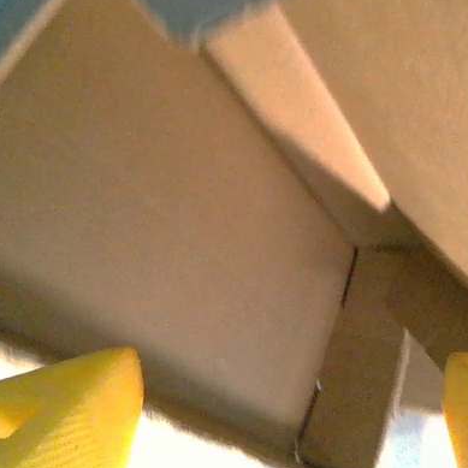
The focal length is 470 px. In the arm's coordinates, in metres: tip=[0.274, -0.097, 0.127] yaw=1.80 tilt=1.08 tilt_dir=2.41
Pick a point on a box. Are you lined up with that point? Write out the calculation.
Box: pixel (140, 193)
Spot straight below the gripper: (6, 314)
Gap right in the picture ≈ 0.054 m
Gap up in the picture ≈ 0.045 m
Picture right, in the arm's axes = (cos(yaw), sin(yaw)) = (cos(1.80), sin(1.80)) = (-0.227, 0.974)
Picture up, in the arm's axes = (-sin(yaw), cos(yaw)) = (-0.974, -0.227)
Move = gap right × picture right + gap up × picture up = 0.054 × (-0.227, 0.974) + 0.045 × (-0.974, -0.227) = (-0.056, 0.042) m
Target = tip + move = (0.274, -0.097) + (-0.056, 0.042) = (0.218, -0.055) m
Length of the move = √((-0.056)² + 0.042²) = 0.070 m
Lined up (within 0.02 m)? 0.070 ≥ 0.02, so no
